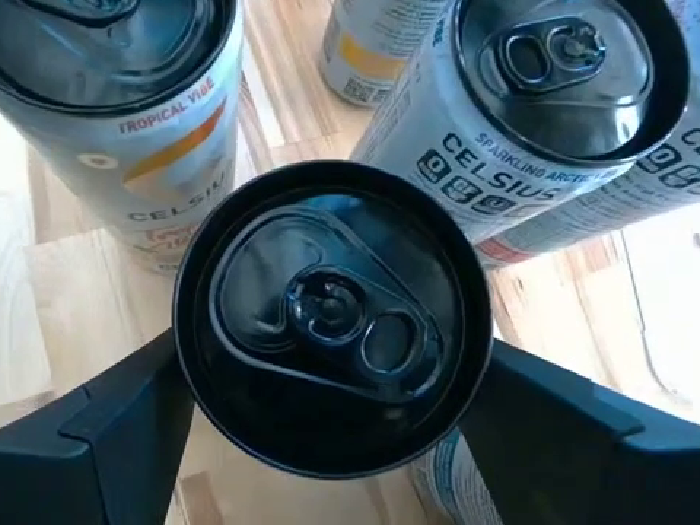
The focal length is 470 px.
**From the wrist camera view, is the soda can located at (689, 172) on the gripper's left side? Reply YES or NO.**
NO

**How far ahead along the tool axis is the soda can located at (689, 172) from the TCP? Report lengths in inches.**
1.3in

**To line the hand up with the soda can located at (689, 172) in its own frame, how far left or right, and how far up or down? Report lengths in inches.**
right by 4.0in and up by 1.3in

